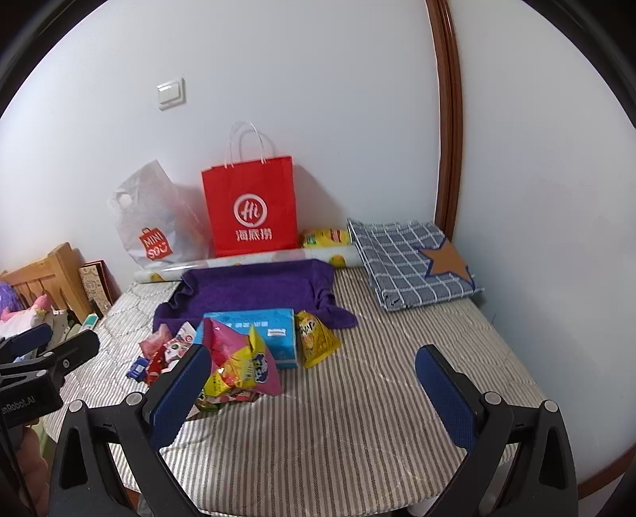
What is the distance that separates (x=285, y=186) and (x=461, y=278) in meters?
0.463

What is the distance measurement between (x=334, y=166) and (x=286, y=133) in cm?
16.7

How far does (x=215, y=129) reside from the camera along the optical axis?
1.794ft

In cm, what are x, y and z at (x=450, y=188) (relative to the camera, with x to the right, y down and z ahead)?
(42.0, -27.0, 63.8)

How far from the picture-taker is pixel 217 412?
0.280 metres

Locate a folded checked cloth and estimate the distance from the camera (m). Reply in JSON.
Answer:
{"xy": [413, 262], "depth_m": 0.555}

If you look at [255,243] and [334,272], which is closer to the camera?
[334,272]

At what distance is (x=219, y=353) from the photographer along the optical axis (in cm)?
27.7

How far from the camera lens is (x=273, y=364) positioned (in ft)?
1.002

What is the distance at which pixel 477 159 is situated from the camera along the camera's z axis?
49.5 cm

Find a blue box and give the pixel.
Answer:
[260, 327]

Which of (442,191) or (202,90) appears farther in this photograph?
(442,191)

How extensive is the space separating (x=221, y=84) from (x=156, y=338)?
0.642 meters

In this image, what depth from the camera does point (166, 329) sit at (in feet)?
1.217

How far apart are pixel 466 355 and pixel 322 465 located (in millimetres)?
288

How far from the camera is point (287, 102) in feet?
1.734

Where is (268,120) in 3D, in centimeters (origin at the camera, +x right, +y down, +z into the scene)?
(-12.3, -41.7, 55.3)

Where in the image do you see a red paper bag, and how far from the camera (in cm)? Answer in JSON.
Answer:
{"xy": [250, 207], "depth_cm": 57.4}

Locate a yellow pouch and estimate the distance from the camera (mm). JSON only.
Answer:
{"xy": [313, 338], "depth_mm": 353}

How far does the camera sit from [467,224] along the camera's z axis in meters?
0.607

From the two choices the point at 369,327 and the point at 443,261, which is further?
the point at 443,261
